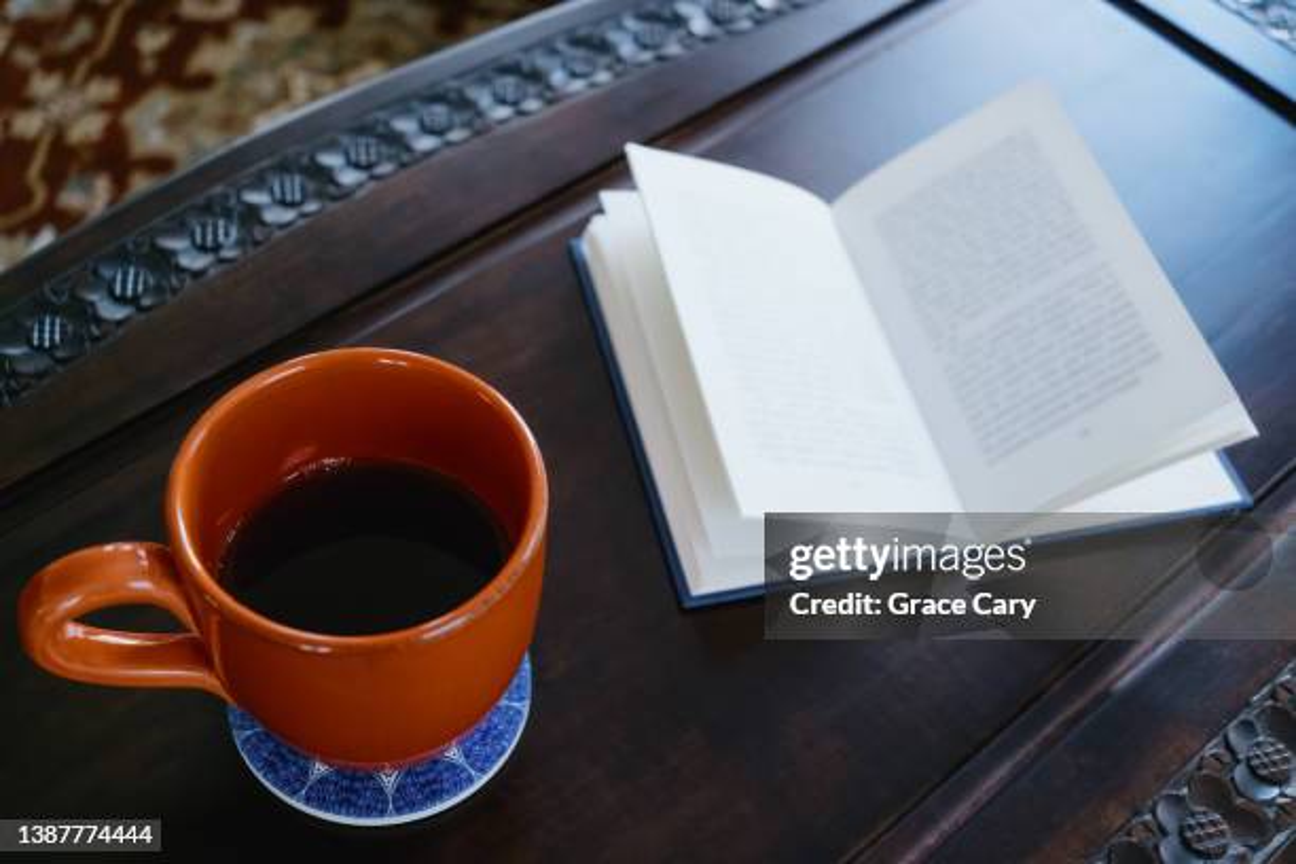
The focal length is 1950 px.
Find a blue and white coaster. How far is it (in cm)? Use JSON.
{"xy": [388, 784], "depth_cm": 58.4}
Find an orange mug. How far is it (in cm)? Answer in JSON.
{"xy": [295, 661], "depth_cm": 51.3}
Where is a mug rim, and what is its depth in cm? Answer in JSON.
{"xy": [365, 640], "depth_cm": 50.8}
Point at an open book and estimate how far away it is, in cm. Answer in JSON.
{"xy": [898, 346], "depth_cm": 70.6}
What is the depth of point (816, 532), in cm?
65.1
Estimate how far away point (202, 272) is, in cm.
70.9
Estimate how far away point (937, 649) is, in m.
0.640
